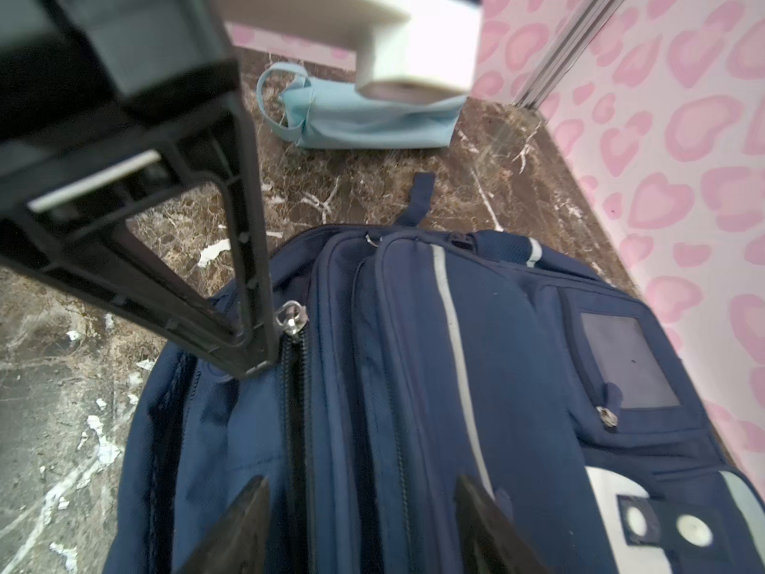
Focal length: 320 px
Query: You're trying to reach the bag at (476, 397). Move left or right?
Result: right
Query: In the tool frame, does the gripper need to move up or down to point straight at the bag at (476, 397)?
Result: Go down.
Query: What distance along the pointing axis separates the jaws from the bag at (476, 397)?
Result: The bag at (476, 397): 6.2 centimetres.
